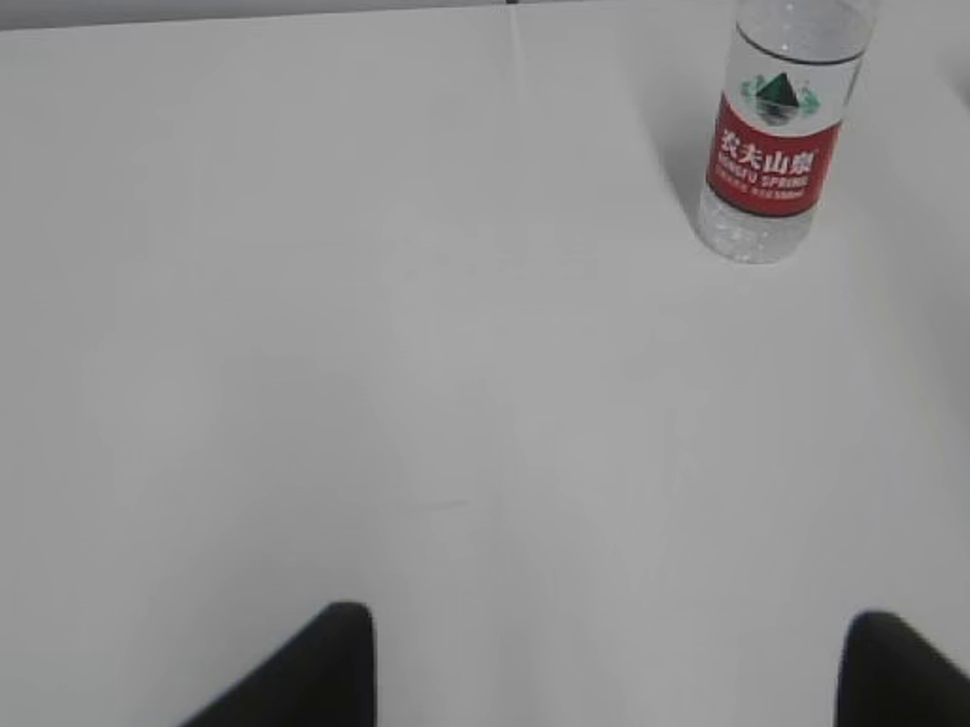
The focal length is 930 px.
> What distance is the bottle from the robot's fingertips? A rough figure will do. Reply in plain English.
The bottle lies roughly 13 in from the fingertips.
